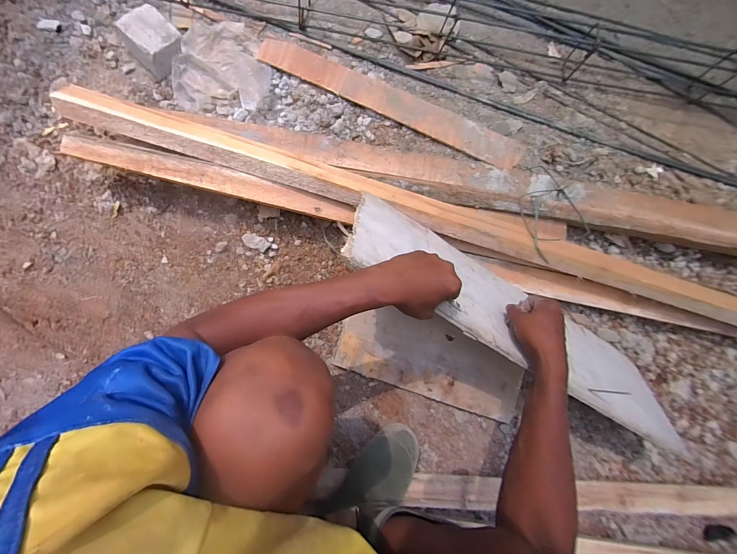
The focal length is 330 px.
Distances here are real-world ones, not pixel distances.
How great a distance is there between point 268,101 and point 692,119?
109.2 cm

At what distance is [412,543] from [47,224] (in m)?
0.85

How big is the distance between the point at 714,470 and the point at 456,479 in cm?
55.2

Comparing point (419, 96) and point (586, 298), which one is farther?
point (419, 96)

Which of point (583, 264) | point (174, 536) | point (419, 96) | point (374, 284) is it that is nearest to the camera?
point (174, 536)

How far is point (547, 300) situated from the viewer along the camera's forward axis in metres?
0.50

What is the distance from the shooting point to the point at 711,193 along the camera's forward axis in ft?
2.68

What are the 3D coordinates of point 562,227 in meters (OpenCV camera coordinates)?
(0.436, -0.112, 0.733)

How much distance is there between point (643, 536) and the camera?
673 millimetres

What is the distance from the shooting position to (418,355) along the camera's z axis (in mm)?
684

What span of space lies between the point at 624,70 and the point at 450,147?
0.54 metres

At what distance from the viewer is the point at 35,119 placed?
2.341 feet

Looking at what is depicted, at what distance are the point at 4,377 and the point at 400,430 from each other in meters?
0.74

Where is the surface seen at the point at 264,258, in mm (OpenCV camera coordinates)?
(-223, -41, 709)

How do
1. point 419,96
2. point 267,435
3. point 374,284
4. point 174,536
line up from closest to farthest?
point 174,536
point 267,435
point 374,284
point 419,96

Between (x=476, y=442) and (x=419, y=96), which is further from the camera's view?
(x=419, y=96)

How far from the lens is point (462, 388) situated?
2.246 ft

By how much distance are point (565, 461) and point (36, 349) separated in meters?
0.90

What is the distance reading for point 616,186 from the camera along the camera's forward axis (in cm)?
81.2

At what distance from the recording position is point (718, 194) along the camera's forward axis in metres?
0.82

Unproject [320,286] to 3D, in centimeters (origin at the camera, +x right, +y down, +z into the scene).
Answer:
(-5.4, 1.1, 37.6)

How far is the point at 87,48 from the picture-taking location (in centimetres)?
74.6

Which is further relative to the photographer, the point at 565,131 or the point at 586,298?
the point at 565,131
